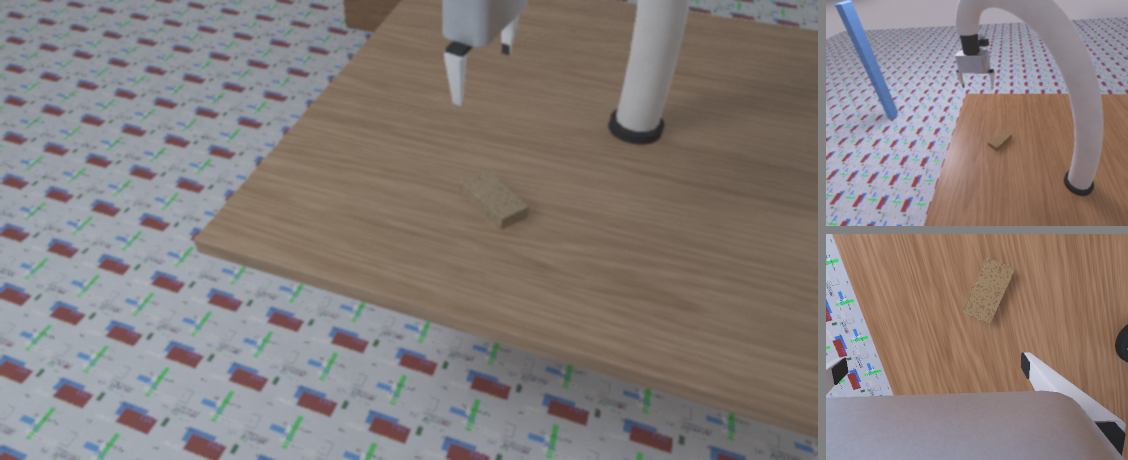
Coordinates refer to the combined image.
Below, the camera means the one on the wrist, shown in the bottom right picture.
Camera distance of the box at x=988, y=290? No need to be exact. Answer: 36 centimetres.
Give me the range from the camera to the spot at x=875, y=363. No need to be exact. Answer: 106 centimetres.
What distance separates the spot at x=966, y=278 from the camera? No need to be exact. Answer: 37 centimetres.
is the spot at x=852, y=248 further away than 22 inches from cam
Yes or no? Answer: No.
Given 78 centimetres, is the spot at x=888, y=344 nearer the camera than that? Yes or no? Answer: Yes.
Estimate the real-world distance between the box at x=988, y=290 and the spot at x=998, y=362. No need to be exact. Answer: 15 centimetres.
